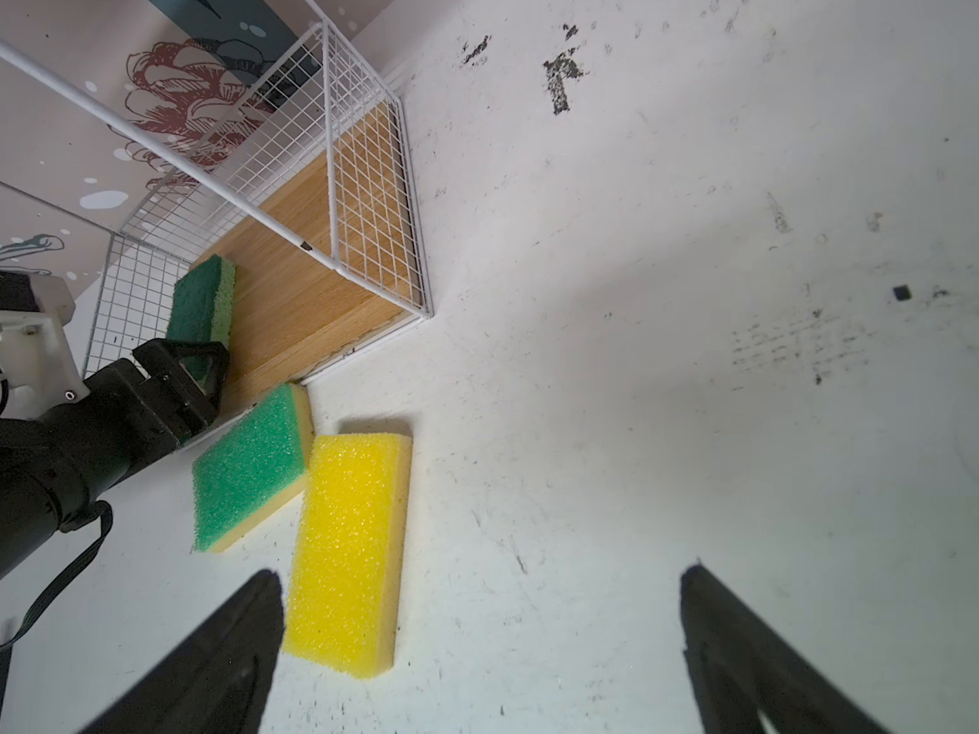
the yellow sponge at x=350, y=536 depth value - 0.247 m
true length of the green sponge at x=252, y=468 - 0.120 m
